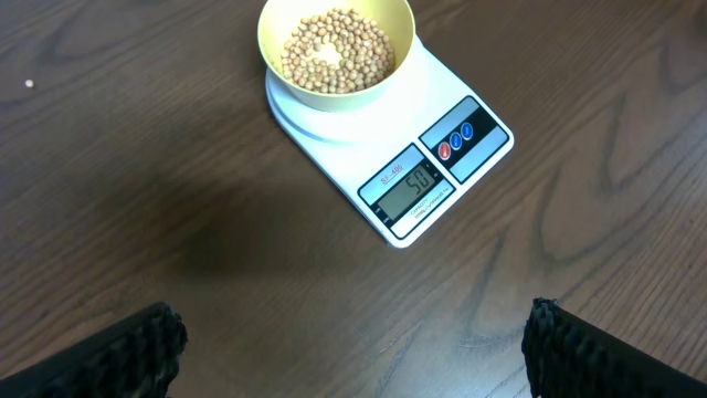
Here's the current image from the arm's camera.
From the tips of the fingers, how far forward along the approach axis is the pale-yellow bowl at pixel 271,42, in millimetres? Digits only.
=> 235
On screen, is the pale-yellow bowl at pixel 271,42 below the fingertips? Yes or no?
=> no
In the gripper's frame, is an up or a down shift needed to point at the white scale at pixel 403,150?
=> down
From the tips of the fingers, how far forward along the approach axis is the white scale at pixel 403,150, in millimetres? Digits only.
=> 225
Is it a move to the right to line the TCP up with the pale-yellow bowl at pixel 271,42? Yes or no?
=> no
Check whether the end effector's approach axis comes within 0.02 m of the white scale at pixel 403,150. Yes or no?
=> no
